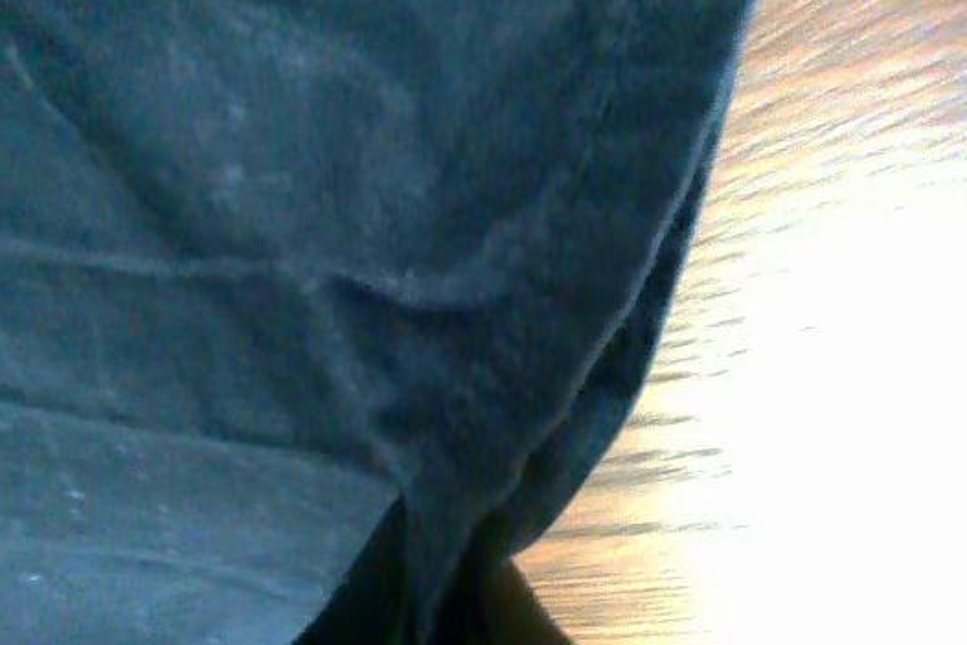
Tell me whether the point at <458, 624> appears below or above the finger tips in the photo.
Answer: below
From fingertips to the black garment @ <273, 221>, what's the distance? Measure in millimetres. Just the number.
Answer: 57
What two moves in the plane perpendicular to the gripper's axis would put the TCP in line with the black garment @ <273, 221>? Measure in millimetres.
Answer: left: 26 and up: 44
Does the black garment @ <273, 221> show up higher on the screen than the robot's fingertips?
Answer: yes
